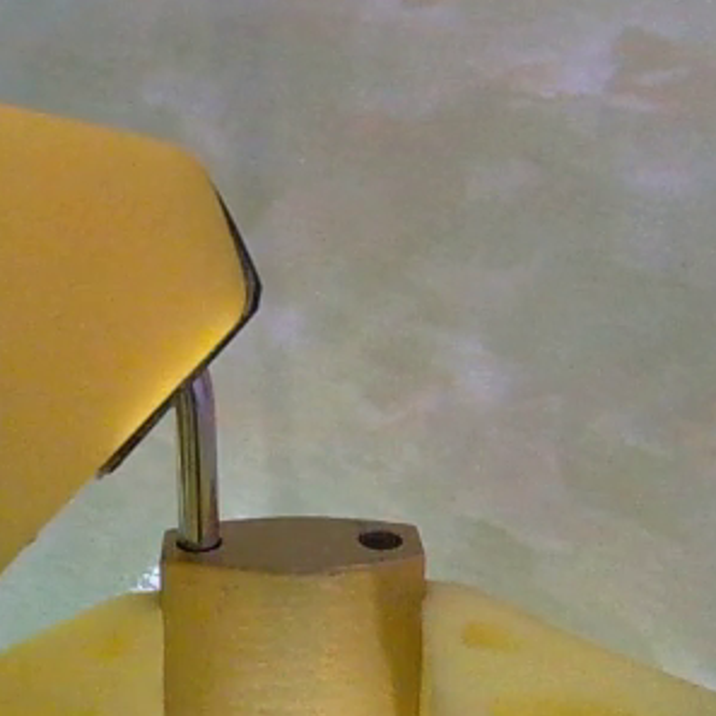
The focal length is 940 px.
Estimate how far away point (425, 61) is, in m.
0.122
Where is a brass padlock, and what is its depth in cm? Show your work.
Position in the image: (288, 623)
Endpoints: (162, 611), (420, 611)
Span in the image = 420 - 162 = 258 px
Actual span ≈ 2.3 cm
Depth = focal length * actual span / span in the image = 940 * 2.3 / 258 = 8.4 cm
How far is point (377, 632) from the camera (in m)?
0.081
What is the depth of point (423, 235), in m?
0.123
